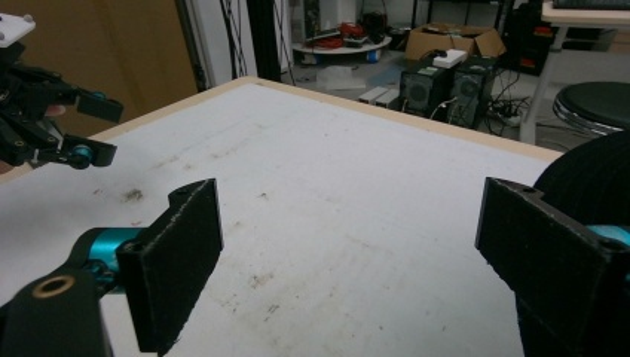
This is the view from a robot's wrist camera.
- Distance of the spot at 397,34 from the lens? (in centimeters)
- approx. 294.8 cm
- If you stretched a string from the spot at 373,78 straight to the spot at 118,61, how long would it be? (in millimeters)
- approx. 1650 mm
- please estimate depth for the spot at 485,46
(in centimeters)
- approx. 225.8 cm
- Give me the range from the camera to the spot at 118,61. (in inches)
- approx. 62.5 in
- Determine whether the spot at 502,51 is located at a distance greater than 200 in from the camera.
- no
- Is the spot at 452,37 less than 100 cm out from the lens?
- no
